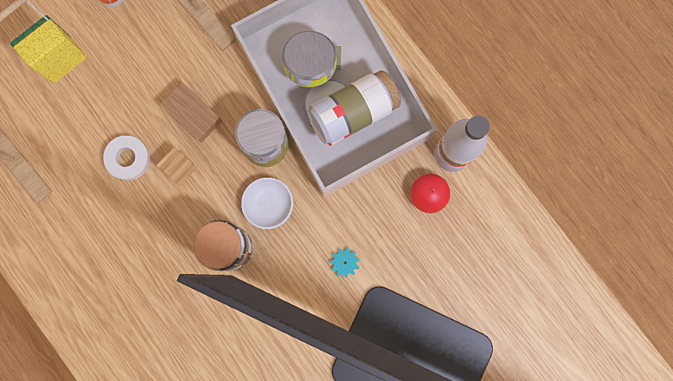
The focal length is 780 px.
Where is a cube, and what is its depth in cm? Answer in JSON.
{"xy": [176, 166], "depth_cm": 123.3}
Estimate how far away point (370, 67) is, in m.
1.291
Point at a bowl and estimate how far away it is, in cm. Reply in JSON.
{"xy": [267, 203], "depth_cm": 126.4}
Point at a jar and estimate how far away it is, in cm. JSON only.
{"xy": [222, 246], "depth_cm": 111.7}
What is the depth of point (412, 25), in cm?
213.8
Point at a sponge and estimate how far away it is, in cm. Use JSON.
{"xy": [48, 50], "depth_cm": 98.9}
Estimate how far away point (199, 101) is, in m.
1.254
